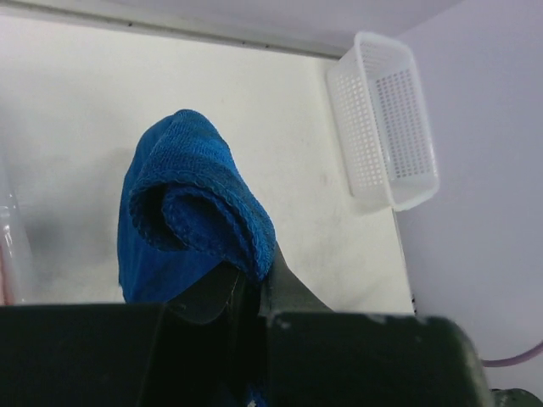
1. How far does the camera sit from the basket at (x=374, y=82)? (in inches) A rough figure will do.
Approximately 32in.
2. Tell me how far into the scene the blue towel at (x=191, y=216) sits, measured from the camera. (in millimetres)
113mm or so.
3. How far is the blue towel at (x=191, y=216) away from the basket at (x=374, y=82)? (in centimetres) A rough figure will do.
Somewhere around 82cm.
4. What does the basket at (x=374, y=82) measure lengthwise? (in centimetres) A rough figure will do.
around 35cm
